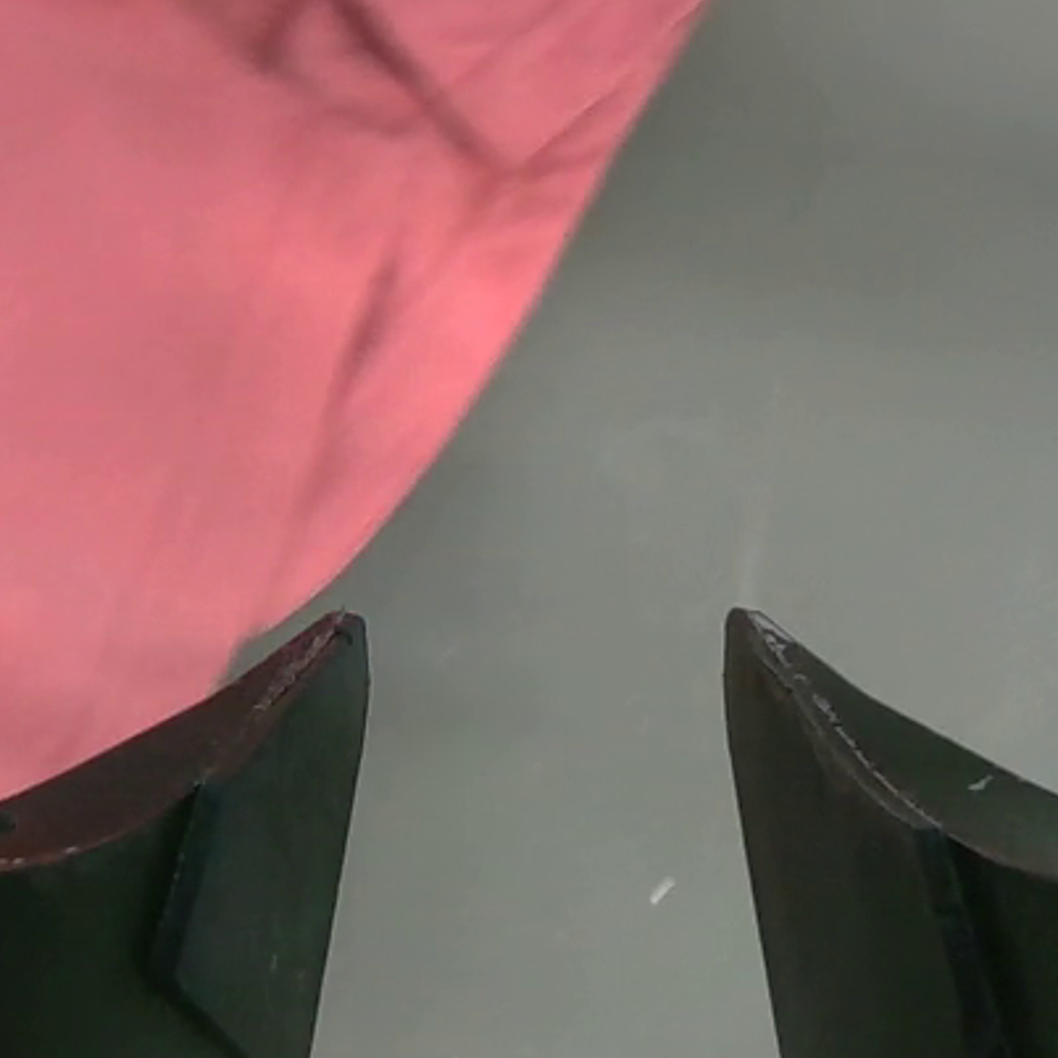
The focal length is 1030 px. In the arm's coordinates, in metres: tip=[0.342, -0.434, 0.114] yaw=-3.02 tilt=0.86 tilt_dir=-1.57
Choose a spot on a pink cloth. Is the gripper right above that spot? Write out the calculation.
Pink cloth: pixel (127, 209)
Where the gripper would land: (493, 584)
Offset right in the picture ≈ -0.076 m
Offset up in the picture ≈ 0.080 m
Picture right, in the arm's axes = (cos(yaw), sin(yaw)) = (cos(-3.02), sin(-3.02)) = (-0.993, -0.121)
Picture up, in the arm's axes = (-sin(yaw), cos(yaw)) = (0.121, -0.993)
Move = offset right × picture right + offset up × picture up = -0.076 × (-0.993, -0.121) + 0.080 × (0.121, -0.993) = (0.085, -0.070) m
New position = tip + move = (0.342, -0.434) + (0.085, -0.070) = (0.427, -0.504) m
Length of the move = √(0.085² + (-0.070)²) = 0.110 m
Lined up (within 0.02 m)? 0.110 ≥ 0.02, so no
